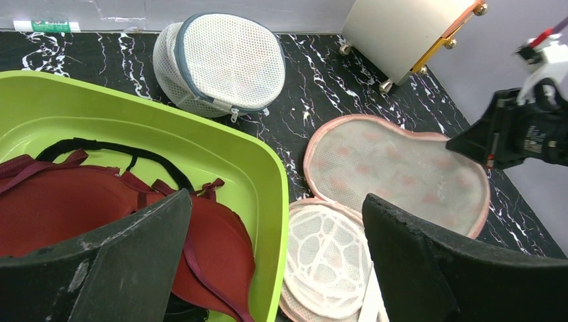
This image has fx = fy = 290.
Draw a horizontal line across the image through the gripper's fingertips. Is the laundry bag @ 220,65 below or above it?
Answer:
Above
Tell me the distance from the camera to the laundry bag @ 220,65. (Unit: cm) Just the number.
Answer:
39.2
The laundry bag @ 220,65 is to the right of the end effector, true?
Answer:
No
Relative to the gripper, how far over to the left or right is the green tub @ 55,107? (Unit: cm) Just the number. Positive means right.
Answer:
-26.5
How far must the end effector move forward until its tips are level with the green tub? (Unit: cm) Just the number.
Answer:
18.7
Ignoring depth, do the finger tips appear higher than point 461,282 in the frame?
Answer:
Yes
